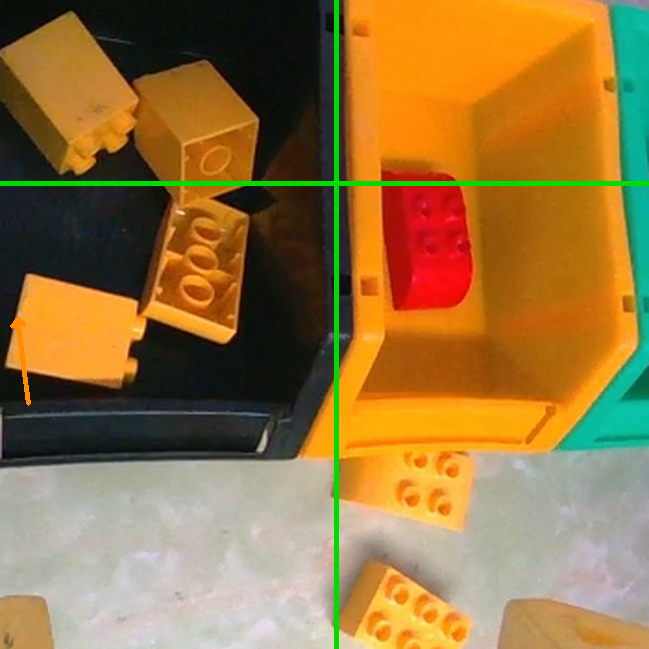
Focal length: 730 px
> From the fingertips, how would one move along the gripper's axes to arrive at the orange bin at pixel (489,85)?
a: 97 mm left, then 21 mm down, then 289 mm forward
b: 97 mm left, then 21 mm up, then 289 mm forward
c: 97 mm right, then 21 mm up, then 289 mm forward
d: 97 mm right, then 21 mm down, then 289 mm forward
c
